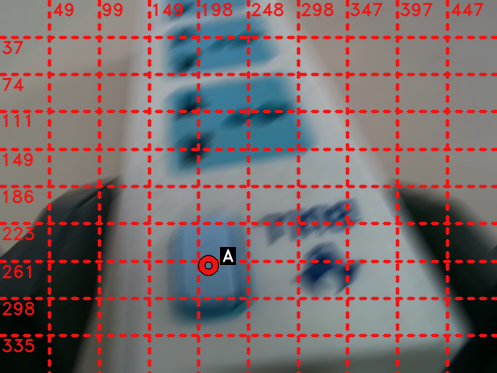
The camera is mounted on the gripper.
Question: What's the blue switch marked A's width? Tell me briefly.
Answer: Around 1.2 cm across.

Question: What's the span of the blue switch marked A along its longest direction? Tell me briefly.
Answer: It comes to about 1.8 cm.

